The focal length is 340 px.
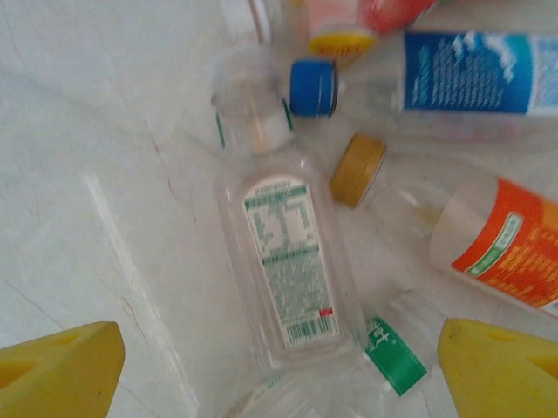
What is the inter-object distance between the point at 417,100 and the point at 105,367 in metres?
0.165

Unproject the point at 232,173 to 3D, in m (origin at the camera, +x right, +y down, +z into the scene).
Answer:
(-0.021, -0.018, 0.167)

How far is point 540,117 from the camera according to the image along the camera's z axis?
0.168 metres

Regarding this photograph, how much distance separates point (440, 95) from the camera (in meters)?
0.164

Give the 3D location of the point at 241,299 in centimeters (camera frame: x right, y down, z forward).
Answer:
(-2.1, 5.5, 21.3)

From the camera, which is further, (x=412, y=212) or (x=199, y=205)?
(x=199, y=205)

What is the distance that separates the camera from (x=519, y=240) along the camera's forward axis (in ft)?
0.517

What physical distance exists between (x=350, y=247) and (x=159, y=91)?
157 millimetres

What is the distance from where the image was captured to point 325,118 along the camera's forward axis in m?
0.217

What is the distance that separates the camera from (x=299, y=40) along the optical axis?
0.618ft

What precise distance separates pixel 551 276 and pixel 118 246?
0.234m

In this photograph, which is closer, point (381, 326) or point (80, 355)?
point (80, 355)

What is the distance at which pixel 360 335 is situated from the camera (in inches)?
6.38

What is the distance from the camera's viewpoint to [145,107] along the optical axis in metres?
0.218

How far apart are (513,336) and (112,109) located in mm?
231

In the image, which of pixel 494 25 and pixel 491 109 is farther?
pixel 494 25

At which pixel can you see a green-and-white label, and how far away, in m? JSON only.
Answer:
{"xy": [283, 271], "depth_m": 0.156}

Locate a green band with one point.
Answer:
(394, 353)

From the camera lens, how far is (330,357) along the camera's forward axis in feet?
0.514
